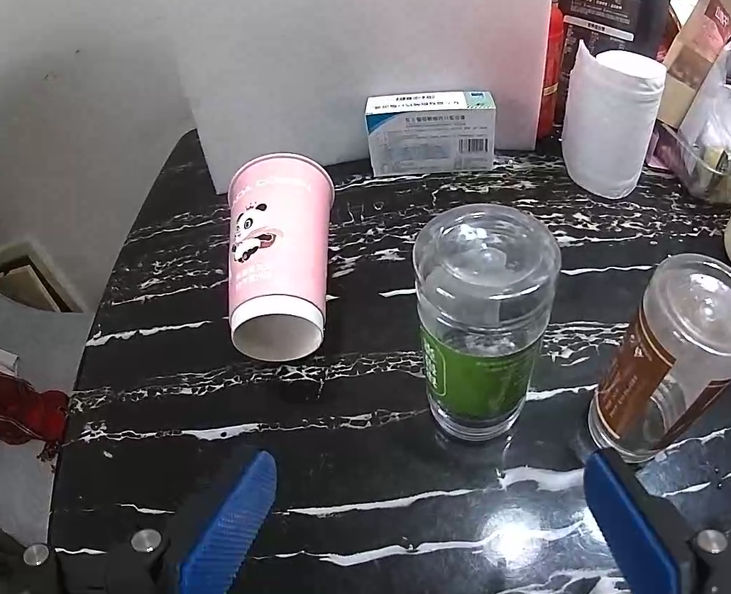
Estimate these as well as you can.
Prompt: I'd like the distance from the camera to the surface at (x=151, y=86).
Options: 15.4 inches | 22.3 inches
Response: 22.3 inches

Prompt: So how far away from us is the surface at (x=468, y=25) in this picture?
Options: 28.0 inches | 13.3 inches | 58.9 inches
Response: 13.3 inches

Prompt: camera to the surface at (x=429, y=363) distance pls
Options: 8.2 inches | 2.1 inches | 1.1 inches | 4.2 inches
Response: 8.2 inches

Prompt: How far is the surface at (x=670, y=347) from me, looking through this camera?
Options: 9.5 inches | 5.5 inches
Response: 5.5 inches

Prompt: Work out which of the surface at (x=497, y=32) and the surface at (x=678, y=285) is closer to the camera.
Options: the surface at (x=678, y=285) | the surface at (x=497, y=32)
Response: the surface at (x=678, y=285)

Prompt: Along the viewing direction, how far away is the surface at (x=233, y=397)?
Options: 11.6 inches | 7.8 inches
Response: 11.6 inches

